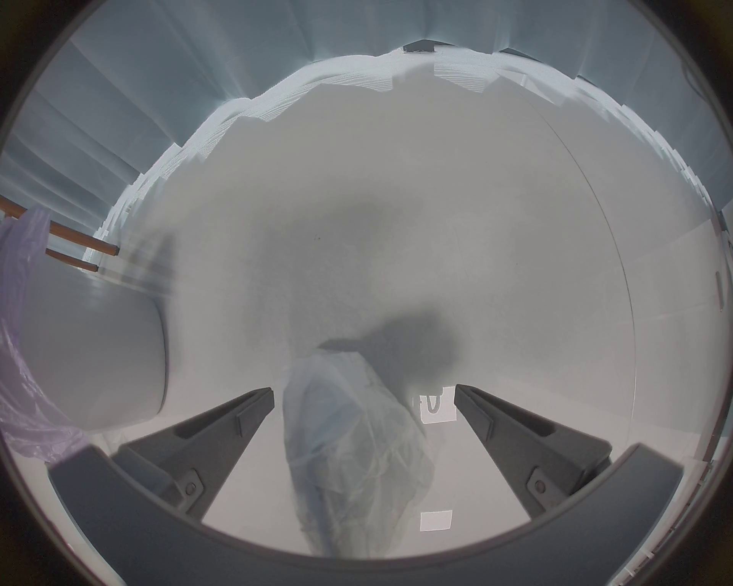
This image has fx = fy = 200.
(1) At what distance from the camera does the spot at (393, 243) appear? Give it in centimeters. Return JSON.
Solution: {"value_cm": 14.9}
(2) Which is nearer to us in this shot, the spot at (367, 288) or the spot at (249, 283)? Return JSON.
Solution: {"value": "spot at (367, 288)"}
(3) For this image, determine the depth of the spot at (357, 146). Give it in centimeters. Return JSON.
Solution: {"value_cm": 17.9}
